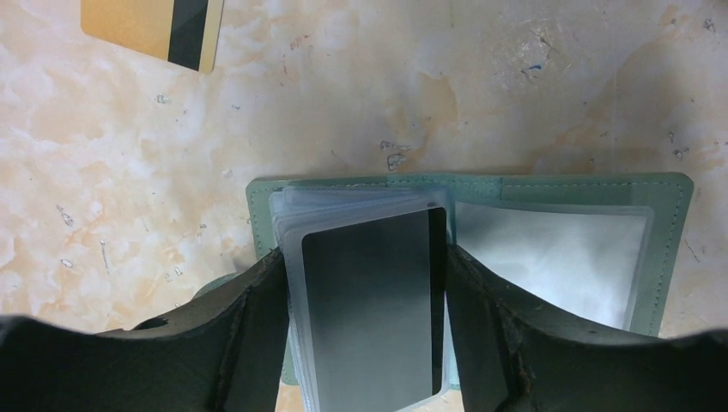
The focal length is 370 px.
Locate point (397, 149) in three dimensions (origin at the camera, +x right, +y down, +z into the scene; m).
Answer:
(0.011, -0.022, 0.143)

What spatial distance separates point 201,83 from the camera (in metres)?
0.144

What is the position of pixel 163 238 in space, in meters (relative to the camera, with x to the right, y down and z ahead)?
(-0.094, 0.015, 0.169)

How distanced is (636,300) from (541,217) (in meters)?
0.056

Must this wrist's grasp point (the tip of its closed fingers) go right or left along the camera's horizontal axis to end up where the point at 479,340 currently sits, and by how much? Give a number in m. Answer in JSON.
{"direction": "right", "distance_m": 0.028}

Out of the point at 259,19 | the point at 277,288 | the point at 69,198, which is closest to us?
the point at 277,288

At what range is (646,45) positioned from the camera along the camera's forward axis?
0.122m

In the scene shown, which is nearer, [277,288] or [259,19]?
[277,288]

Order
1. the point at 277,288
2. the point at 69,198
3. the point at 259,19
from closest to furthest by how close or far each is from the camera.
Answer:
the point at 277,288
the point at 259,19
the point at 69,198

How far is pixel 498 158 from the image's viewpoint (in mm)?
140

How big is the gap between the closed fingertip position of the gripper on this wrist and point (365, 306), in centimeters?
2.2

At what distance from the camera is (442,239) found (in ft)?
0.453

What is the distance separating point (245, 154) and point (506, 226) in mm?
108

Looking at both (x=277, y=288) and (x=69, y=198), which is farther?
(x=69, y=198)

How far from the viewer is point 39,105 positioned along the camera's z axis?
155mm

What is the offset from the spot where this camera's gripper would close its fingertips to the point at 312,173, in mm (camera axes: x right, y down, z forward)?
(-23, -32, 1)

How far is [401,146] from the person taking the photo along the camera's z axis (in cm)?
14.3

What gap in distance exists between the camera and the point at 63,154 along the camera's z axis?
0.161 m

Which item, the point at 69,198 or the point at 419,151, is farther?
the point at 69,198

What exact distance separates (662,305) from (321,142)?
0.504ft

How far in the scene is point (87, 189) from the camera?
0.542ft

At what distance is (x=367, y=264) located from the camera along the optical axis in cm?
13.2

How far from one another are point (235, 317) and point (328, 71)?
0.094 m

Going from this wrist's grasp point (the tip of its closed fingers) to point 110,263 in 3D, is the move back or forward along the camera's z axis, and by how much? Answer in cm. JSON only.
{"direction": "forward", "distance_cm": 2.7}

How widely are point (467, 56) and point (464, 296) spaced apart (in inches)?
3.23

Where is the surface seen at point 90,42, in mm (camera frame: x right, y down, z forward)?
(-110, -64, 144)

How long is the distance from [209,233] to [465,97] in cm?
12.2
